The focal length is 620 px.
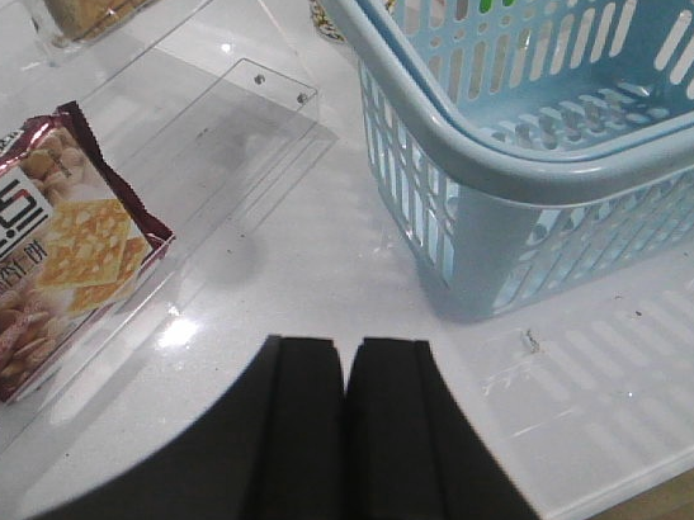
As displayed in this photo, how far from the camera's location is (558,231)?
324 millimetres

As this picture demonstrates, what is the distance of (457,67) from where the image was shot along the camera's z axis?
46.0 cm

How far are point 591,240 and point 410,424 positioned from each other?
0.298 meters

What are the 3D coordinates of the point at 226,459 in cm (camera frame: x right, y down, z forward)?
(-1.5, 2.4, 7.6)

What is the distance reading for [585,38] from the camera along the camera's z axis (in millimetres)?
491

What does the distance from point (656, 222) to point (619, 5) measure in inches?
7.96

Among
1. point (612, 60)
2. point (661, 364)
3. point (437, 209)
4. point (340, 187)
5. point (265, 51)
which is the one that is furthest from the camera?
point (265, 51)

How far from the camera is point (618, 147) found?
0.250 m

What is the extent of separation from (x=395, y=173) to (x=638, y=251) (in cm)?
16.9

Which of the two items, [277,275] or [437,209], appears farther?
[277,275]

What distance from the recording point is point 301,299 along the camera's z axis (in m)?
0.427

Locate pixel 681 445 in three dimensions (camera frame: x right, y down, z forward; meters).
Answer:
(0.196, 0.108, 0.370)

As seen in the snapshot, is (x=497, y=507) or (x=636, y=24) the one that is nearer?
(x=497, y=507)

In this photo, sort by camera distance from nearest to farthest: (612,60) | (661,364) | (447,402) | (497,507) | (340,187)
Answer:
(497,507)
(447,402)
(661,364)
(340,187)
(612,60)

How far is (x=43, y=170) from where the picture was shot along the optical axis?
13.53 inches

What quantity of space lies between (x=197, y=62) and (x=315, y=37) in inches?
4.43

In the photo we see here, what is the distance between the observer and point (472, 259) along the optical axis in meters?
0.347

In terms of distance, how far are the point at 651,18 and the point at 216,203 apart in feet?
1.212

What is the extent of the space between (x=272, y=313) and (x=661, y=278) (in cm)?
26.8

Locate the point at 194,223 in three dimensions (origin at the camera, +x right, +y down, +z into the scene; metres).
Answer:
(-0.114, -0.027, 0.464)

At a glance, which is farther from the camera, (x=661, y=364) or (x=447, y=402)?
(x=661, y=364)

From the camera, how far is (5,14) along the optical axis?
612 millimetres

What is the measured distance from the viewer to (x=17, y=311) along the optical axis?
0.353m
